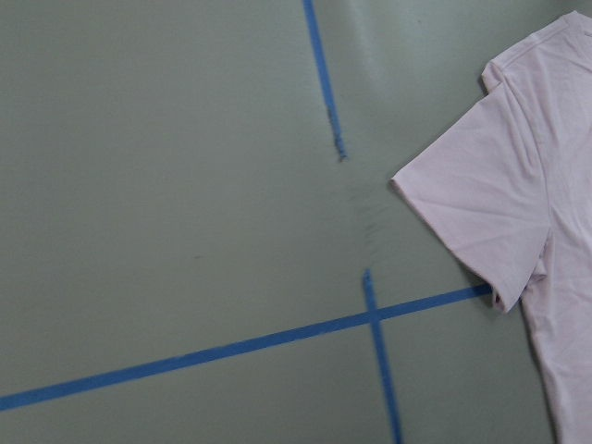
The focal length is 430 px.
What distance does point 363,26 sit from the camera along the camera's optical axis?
43.8 centimetres

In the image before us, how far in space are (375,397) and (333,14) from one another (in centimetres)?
36.8

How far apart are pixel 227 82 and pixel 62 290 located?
22.6 cm

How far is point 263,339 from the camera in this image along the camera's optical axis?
363 mm

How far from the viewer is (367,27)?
440 millimetres

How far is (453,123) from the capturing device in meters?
0.443

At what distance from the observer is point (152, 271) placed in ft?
1.158

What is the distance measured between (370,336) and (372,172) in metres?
0.152

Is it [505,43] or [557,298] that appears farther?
[505,43]

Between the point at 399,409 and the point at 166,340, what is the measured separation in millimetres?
208

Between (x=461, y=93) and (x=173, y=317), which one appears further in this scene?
(x=461, y=93)

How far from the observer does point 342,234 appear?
394mm

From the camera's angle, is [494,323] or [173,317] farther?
[494,323]

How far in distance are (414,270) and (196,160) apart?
223mm

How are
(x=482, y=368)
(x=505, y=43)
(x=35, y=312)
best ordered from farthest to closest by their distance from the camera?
(x=505, y=43) > (x=482, y=368) > (x=35, y=312)

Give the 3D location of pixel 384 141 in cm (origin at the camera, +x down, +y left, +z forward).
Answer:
(-8.2, -8.6, 42.0)

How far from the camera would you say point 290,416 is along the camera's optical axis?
0.356 m

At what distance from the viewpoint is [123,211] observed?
0.356 meters

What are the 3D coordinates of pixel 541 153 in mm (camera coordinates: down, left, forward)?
(-76, -262, 458)

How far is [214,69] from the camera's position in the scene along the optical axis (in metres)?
0.395

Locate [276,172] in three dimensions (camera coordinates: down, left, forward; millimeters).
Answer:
(-47, 19, 391)

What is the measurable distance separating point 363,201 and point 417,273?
3.33 inches

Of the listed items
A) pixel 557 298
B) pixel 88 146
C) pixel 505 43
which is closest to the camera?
pixel 88 146
